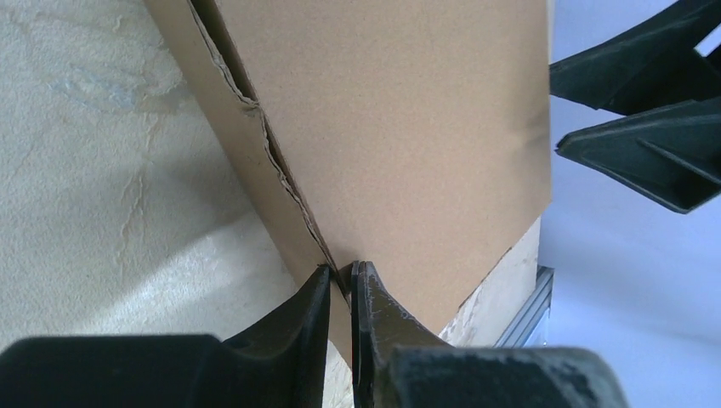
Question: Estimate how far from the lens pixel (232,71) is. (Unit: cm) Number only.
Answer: 11.2

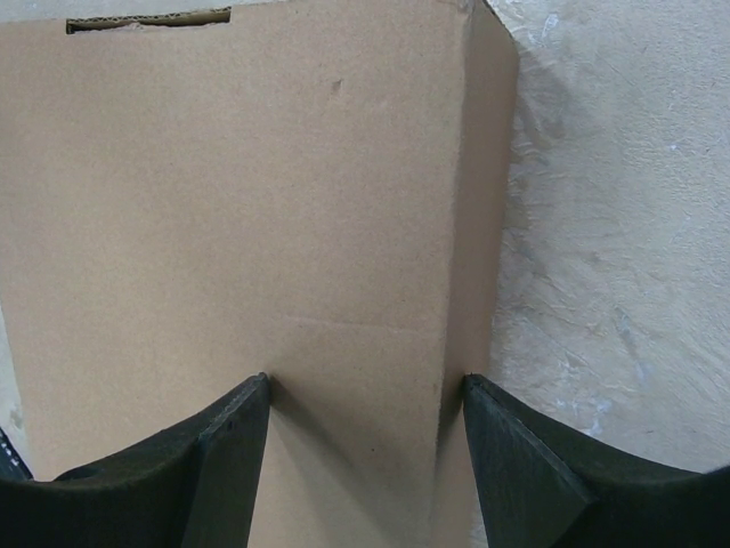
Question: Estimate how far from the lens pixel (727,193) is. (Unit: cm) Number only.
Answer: 13.9

